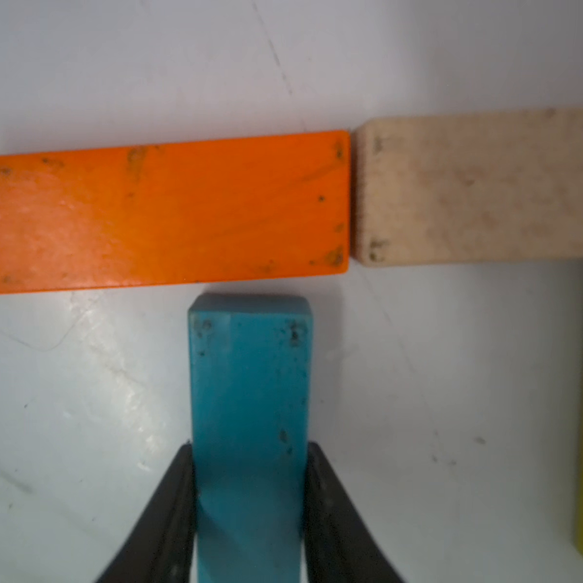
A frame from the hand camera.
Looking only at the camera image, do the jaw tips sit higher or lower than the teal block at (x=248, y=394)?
lower
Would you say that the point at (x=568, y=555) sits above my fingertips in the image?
no
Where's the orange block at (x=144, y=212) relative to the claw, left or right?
left
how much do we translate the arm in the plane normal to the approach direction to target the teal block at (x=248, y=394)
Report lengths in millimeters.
0 millimetres to the left and 33 millimetres up
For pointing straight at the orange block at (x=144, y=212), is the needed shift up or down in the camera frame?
up
